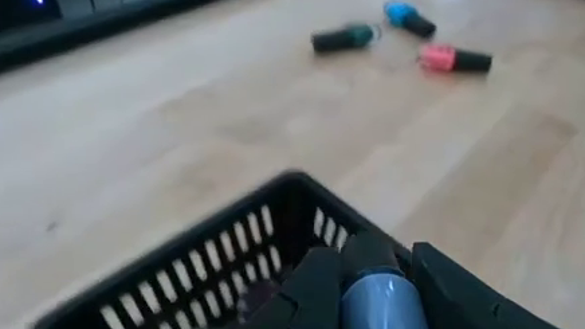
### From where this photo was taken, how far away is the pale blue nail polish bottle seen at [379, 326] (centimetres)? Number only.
7.4

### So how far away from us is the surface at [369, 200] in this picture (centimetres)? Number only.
25.0

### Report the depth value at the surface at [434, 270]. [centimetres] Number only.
8.3

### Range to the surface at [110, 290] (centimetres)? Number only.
14.9

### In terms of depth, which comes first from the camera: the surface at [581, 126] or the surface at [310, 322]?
surface at [310, 322]

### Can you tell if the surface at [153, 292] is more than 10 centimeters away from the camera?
Yes.

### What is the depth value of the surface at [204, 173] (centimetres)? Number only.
26.8

